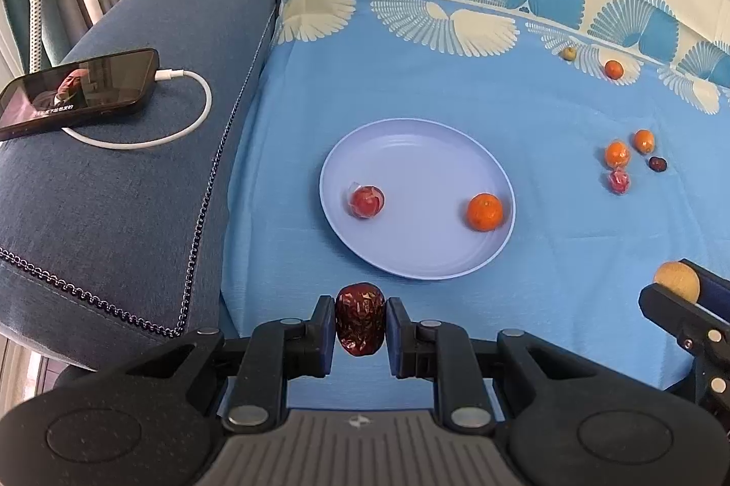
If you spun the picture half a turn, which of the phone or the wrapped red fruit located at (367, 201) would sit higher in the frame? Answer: The wrapped red fruit.
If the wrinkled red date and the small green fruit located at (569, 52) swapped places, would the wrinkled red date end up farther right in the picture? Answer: Yes.
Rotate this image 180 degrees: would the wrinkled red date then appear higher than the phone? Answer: Yes.
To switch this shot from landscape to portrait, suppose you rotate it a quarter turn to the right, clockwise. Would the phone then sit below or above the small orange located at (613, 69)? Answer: Above.
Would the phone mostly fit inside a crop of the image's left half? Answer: Yes.
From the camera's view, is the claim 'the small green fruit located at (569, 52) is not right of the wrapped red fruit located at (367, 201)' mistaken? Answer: Yes.
